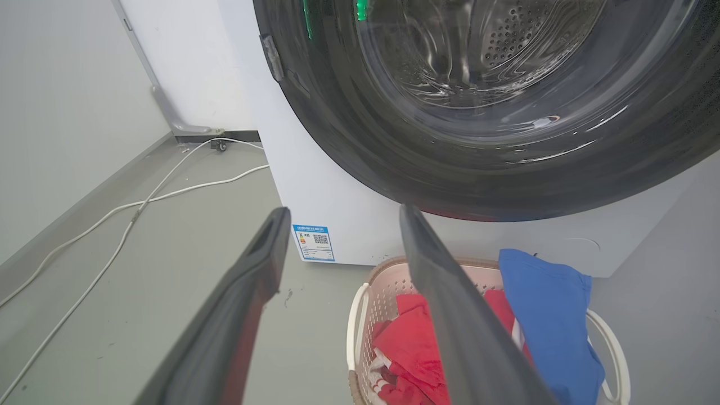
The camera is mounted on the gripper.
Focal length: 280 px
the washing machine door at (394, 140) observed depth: 13.6 inches
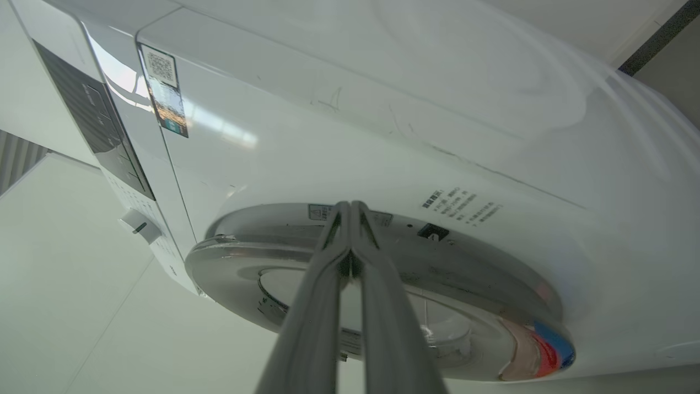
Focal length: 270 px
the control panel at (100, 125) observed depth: 8.7 inches
